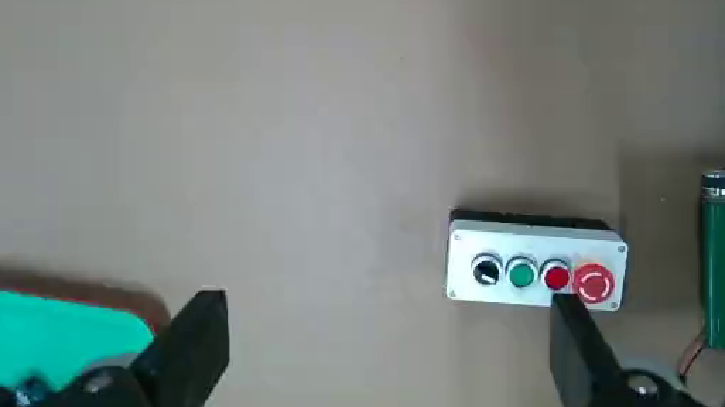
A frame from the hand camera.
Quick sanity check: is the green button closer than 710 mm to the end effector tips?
Yes
